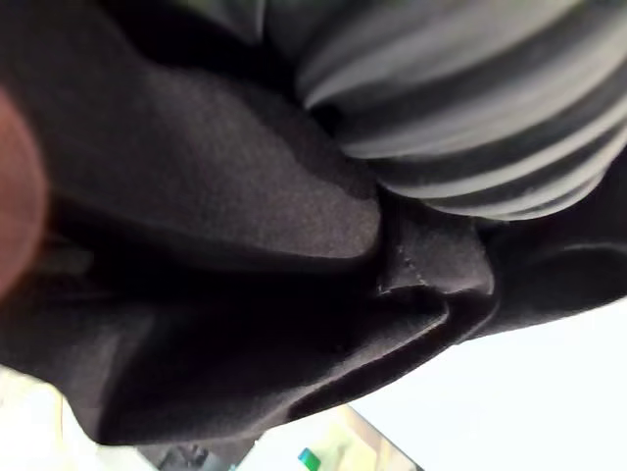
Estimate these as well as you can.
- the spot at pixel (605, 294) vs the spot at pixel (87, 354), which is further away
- the spot at pixel (605, 294)
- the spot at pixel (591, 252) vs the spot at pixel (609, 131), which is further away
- the spot at pixel (591, 252)
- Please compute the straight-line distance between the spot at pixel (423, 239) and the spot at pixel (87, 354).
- 0.090 m
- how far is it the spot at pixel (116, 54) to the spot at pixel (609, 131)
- 0.098 m
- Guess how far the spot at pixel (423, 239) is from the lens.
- 0.069 m
